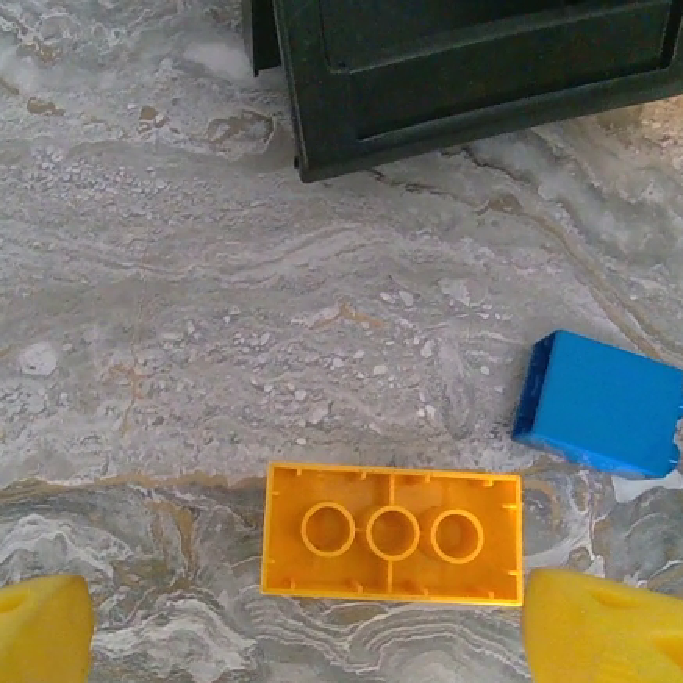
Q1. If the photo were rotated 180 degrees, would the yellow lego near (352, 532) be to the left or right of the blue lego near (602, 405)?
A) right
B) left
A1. A) right

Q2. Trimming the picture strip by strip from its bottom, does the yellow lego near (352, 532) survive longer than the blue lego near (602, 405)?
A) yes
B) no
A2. B) no

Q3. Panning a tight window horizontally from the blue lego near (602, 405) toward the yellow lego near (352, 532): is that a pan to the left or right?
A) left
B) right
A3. A) left

